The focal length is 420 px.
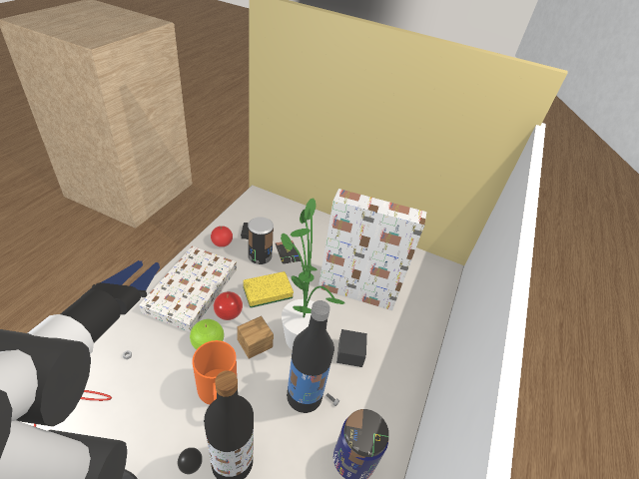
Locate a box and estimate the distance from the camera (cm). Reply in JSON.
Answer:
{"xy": [369, 247], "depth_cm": 96.4}

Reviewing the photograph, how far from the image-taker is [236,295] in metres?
0.99

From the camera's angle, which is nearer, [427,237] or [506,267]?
[506,267]

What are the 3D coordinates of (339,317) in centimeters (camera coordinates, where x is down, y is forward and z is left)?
(19.6, 104.5, -5.1)

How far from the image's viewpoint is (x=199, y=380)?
796mm

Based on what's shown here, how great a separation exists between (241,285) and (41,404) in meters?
0.66

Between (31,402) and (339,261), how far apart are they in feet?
2.28

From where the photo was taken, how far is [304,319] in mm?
919

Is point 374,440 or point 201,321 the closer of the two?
point 374,440

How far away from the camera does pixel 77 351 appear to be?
0.49 metres

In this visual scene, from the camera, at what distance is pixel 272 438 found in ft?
2.67

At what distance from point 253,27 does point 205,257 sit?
60.7cm

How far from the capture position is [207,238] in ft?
3.93

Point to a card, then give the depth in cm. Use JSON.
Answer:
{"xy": [287, 254], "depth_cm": 118.4}

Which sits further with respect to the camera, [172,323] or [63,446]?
[172,323]

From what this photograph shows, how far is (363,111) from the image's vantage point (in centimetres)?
108.0

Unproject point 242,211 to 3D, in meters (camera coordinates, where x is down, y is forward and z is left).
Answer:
(-0.089, 1.303, 0.241)

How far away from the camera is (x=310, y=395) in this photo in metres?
0.81

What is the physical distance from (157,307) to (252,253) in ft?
0.90
